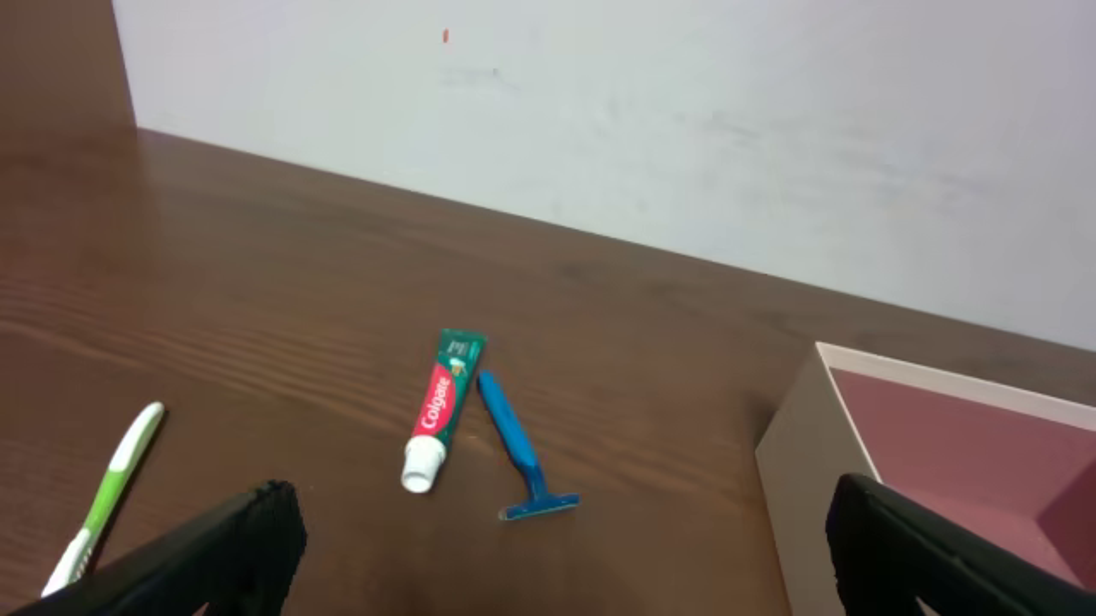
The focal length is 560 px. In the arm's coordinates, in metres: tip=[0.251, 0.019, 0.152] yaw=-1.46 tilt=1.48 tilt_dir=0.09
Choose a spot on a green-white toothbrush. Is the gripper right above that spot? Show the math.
Green-white toothbrush: at (105, 497)
Where the gripper would land: below the image
Error right in the image ≈ -0.174 m
Error up in the image ≈ 0.104 m
Image right, in the arm's axes = (cos(yaw), sin(yaw)) = (cos(-1.46), sin(-1.46)) = (0.111, -0.994)
Image up, in the arm's axes = (-sin(yaw), cos(yaw)) = (0.994, 0.111)
Move = error right × image right + error up × image up = -0.174 × (0.111, -0.994) + 0.104 × (0.994, 0.111) = (0.084, 0.184) m
Goal = tip + move = (0.251, 0.019) + (0.084, 0.184) = (0.335, 0.203) m
Length of the move = √(0.084² + 0.184²) = 0.202 m
Lined up (within 0.02 m)? 0.202 ≥ 0.02, so no
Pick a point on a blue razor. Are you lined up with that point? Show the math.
Blue razor: at (519, 449)
Where the gripper would land: below the image
Error right in the image ≈ 0.013 m
Error up in the image ≈ 0.159 m
Image right, in the arm's axes = (cos(yaw), sin(yaw)) = (cos(-1.46), sin(-1.46)) = (0.111, -0.994)
Image up, in the arm's axes = (-sin(yaw), cos(yaw)) = (0.994, 0.111)
Move = error right × image right + error up × image up = 0.013 × (0.111, -0.994) + 0.159 × (0.994, 0.111) = (0.159, 0.005) m
Goal = tip + move = (0.251, 0.019) + (0.159, 0.005) = (0.410, 0.024) m
Length of the move = √(0.159² + 0.005²) = 0.159 m
Lined up (within 0.02 m)? 0.159 ≥ 0.02, so no
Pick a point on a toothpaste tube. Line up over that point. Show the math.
Toothpaste tube: at (439, 411)
Where the gripper would land: below the image
Error right in the image ≈ -0.035 m
Error up in the image ≈ 0.174 m
Image right, in the arm's axes = (cos(yaw), sin(yaw)) = (cos(-1.46), sin(-1.46)) = (0.111, -0.994)
Image up, in the arm's axes = (-sin(yaw), cos(yaw)) = (0.994, 0.111)
Move = error right × image right + error up × image up = -0.035 × (0.111, -0.994) + 0.174 × (0.994, 0.111) = (0.169, 0.054) m
Goal = tip + move = (0.251, 0.019) + (0.169, 0.054) = (0.420, 0.073) m
Length of the move = √(0.169² + 0.054²) = 0.177 m
Lined up before the move (within 0.02 m)? 0.177 ≥ 0.02, so no
